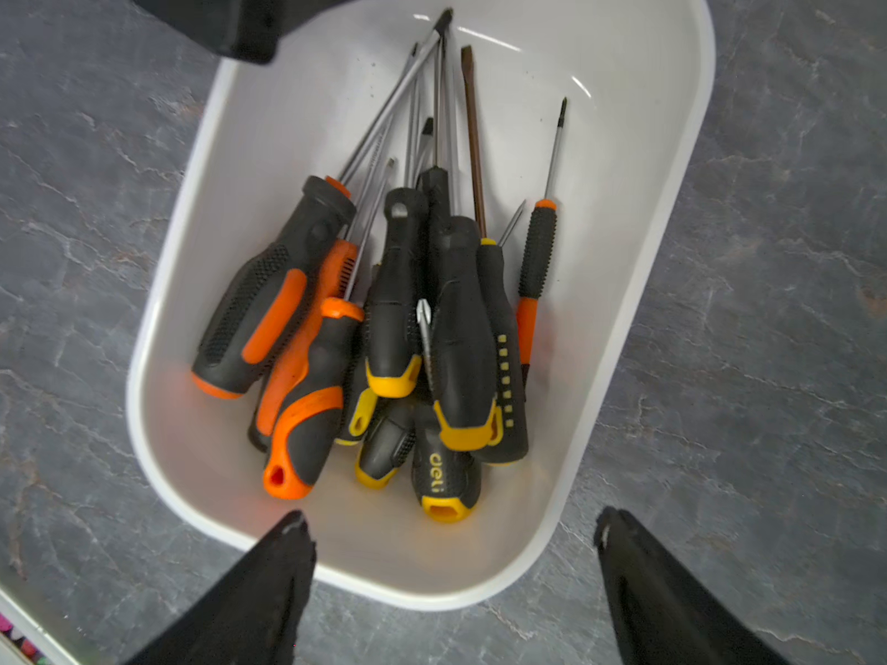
Can you confirm whether the gripper is to the right of the screwdrivers at (409, 322)?

Yep

In the direction the gripper is pointing, would moving 2.8 inches take the fingertips beyond the black-and-yellow handles at (445, 479)?

Yep

Image-space vertical direction needed to move the screwdrivers at (409, 322) onto the black-and-yellow handles at (445, 479): up or down?

down

